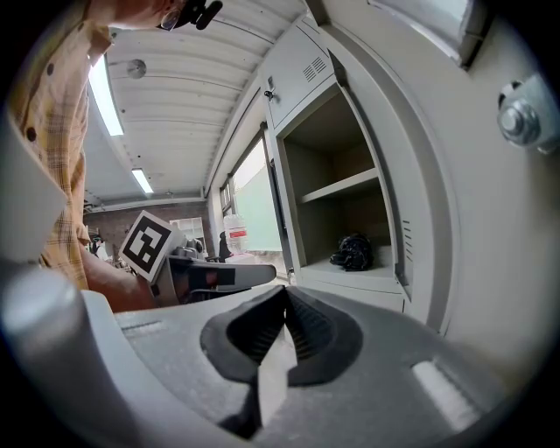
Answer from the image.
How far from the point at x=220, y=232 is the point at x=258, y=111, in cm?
Close to 322.2 cm.

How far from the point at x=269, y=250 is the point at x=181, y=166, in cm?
Close to 296.1 cm.

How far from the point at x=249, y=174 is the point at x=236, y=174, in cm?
Close to 76.6 cm.

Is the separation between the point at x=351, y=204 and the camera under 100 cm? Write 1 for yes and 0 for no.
1

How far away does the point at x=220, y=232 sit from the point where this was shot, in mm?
Somewhere near 3687 mm.

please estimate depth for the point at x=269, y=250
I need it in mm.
Depth: 2019 mm.

